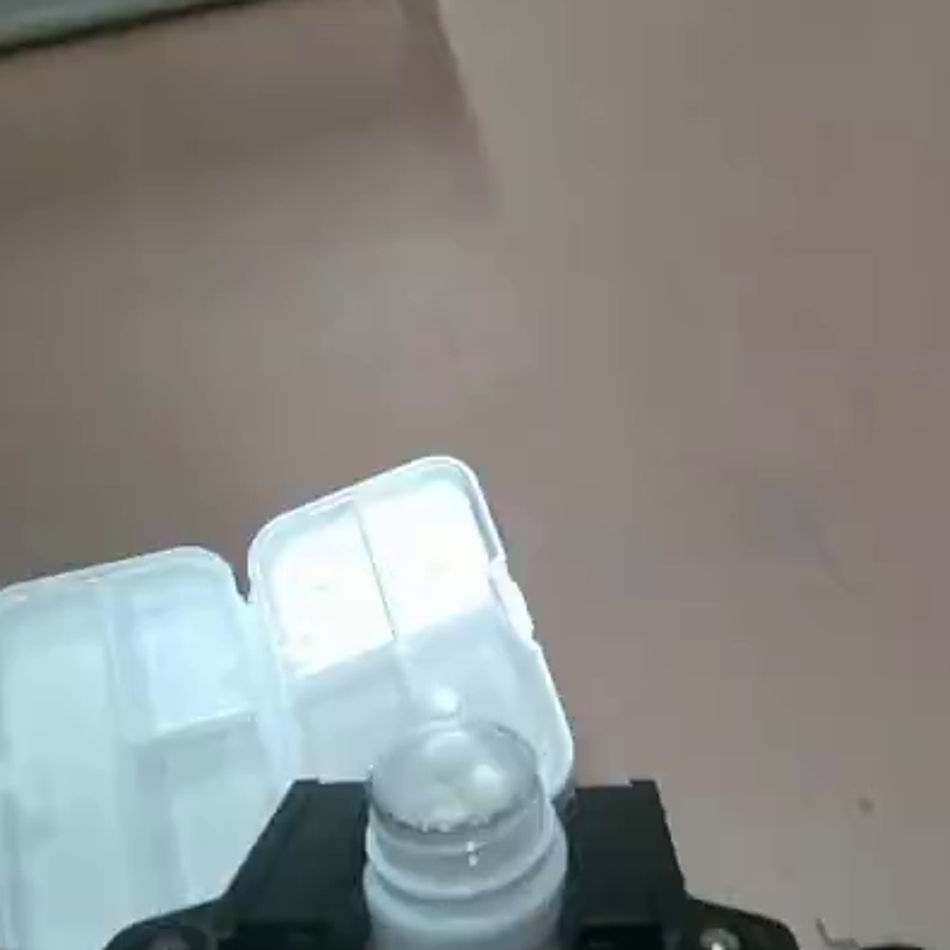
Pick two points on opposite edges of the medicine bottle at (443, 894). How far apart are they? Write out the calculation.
Real span ≈ 2.6 cm
Opposite edges: (366, 896), (564, 891)
Apparent span = √((564 - 366)² + (896 - 891)²) = 198 px
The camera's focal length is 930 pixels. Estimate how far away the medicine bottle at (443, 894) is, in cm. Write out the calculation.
Depth = focal length · real span / apparent span = 930 · 2.6 / 198 = 12.2 cm
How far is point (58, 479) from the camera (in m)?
0.311
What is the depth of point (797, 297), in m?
0.331
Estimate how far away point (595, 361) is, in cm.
32.3
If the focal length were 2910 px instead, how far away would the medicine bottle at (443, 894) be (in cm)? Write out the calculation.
Depth = focal length · real span / apparent span = 2910 · 2.6 / 198 = 38.2 cm
